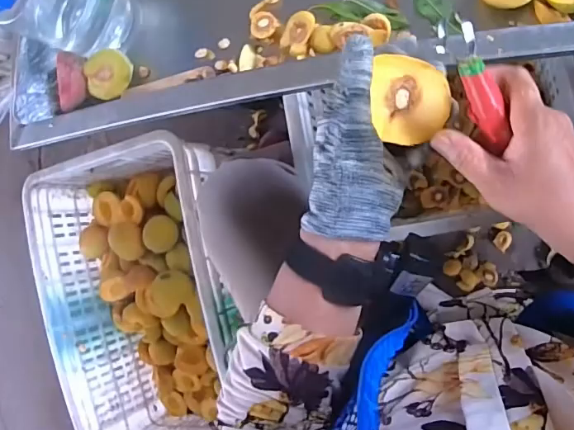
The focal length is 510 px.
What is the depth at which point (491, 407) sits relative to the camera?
0.853 ft

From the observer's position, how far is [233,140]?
92.4 cm

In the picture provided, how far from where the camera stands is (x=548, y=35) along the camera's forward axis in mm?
354

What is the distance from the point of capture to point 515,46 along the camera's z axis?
36.6 cm

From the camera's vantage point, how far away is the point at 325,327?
13.31 inches

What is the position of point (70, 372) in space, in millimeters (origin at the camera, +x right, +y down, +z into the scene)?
(-381, 272, 793)

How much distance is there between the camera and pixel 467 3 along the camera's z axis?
1.395 feet

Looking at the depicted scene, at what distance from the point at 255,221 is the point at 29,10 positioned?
0.393m

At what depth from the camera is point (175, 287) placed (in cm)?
83.9

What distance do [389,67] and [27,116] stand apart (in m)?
0.445

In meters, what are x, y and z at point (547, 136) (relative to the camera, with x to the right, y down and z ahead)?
(0.149, -0.044, 0.261)

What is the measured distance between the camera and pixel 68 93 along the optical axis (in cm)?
53.2

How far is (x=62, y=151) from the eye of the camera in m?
1.116

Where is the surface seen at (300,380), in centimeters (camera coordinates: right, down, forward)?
(0.7, 11.5, 34.0)
